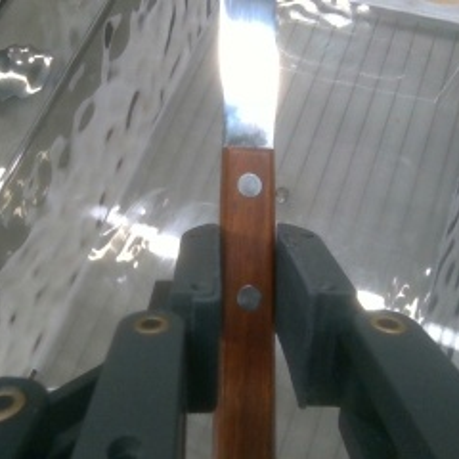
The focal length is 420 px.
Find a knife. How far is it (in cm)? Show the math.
Location: (247, 50)
Edges: (222, 229), (274, 229)
Apparent size = 274 - 222 = 52 px
Physical size ≈ 1.1 cm
Depth = focal length * physical size / apparent size = 420 * 1.1 / 52 = 8.9 cm
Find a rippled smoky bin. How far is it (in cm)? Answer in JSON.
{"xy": [54, 186], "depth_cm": 15.3}
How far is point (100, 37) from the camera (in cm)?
15.2
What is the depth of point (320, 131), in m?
0.211
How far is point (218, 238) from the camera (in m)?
0.090
